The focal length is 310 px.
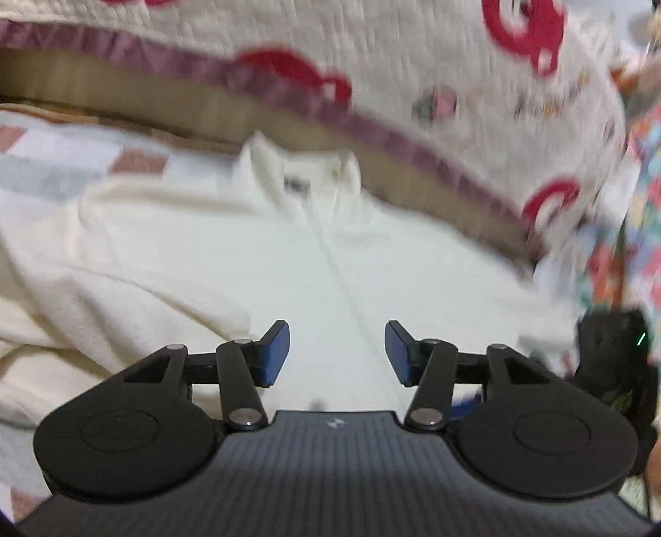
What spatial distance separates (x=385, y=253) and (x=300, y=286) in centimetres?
15.0

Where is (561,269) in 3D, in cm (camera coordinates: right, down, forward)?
(65.8, 3.1, 72.7)

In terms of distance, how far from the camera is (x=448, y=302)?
1.303ft

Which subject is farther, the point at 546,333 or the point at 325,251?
the point at 546,333

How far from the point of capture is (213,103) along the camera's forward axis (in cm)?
37.5

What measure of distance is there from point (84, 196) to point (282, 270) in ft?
0.72

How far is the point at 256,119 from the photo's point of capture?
406 millimetres

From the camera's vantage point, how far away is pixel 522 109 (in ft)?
1.46

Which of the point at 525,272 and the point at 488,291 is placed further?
the point at 525,272

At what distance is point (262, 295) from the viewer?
25.7 centimetres

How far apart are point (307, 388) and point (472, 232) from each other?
564mm

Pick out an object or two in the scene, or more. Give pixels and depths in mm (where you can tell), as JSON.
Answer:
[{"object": "checked sheet", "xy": [62, 153]}, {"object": "cream fleece zip jacket", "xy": [289, 256], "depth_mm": 311}]

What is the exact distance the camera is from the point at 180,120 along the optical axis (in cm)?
38.1

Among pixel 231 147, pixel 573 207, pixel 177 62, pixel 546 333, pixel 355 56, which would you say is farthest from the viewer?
pixel 573 207

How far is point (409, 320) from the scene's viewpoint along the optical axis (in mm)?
332

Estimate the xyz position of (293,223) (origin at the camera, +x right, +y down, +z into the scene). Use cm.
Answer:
(-4.5, -4.0, 35.2)

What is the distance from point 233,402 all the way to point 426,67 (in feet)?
1.55

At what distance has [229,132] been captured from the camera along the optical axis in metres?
0.41
